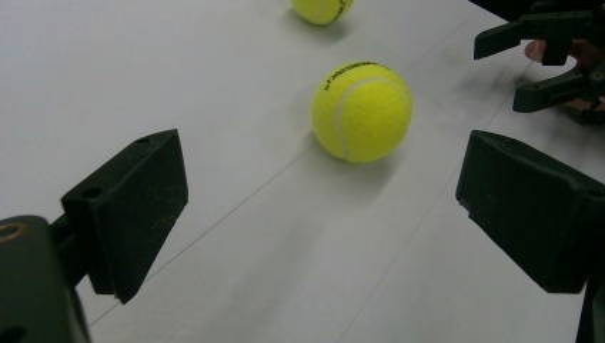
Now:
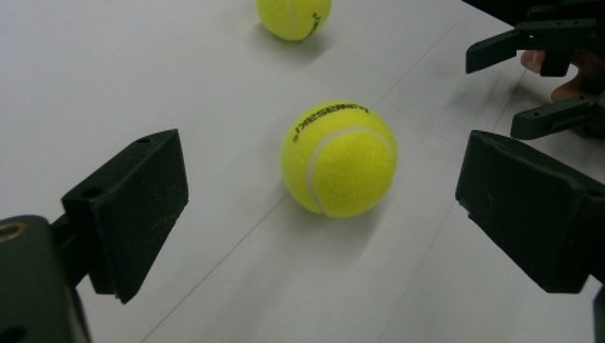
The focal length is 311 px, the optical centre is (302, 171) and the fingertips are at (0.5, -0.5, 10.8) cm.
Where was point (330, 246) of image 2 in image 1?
[349, 188]
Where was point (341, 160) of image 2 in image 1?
[366, 103]
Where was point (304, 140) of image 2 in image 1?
[335, 87]
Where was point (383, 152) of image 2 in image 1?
[401, 100]
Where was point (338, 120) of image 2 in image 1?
[365, 72]
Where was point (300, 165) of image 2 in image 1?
[330, 107]
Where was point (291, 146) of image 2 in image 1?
[323, 94]
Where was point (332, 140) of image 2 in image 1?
[359, 86]
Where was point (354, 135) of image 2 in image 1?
[377, 83]
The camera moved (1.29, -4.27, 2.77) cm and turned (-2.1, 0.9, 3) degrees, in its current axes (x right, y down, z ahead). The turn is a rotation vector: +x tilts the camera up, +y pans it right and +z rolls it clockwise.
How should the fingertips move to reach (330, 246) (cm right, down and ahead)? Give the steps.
In image 1: (349, 188)
Lens distortion: small
With the camera's turn undone = (349, 188) rotated by (2.1, -0.9, -3) degrees = (344, 174)
Shift in y = 174 − 246 = -72 px
Pixels from centre = 174 − 171 = 3 px
Depth = (focal length × move down − pixels from centre × move ahead) / shift = (311 × (-4.27) − 3 × 2.77) / (-72) = (-1327.97 − 8.31) / (-72) = -1336.28 / (-72) = 18.6 cm
Right of the camera = (x − centre x) × depth / focal length = (330 − 302) × 18.6 / 311 = 1.7 cm
Down from the camera = (y − centre y) × depth / focal length = (246 − 171) × 18.6 / 311 = 4.5 cm
From the fingertips = (right, down, depth) − fingertips = (1.7, 4.5, 18.6) − (0.5, -0.5, 10.8) = (1.2, 5.0, 7.8) cm
Between the fingers? no
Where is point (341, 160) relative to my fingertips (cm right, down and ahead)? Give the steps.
In image 1: (366, 103)
Lens distortion: small
With the camera's turn undone = (366, 103) rotated by (2.1, -0.9, -3) degrees = (358, 88)
Shift in y = 88 − 160 = -72 px
Pixels from centre = 88 − 171 = -83 px
Depth = (focal length × move down − pixels from centre × move ahead) / shift = (311 × (-4.27) − (-83) × 2.77) / (-72) = (-1327.97 − (-229.91)) / (-72) = -1098.06 / (-72) = 15.3 cm
Right of the camera = (x − centre x) × depth / focal length = (341 − 302) × 15.3 / 311 = 1.9 cm
Down from the camera = (y − centre y) × depth / focal length = (160 − 171) × 15.3 / 311 = -0.5 cm
From the fingertips = (right, down, depth) − fingertips = (1.9, -0.5, 15.3) − (0.5, -0.5, 10.8) = (1.4, 0.0, 4.5) cm
Between the fingers? no
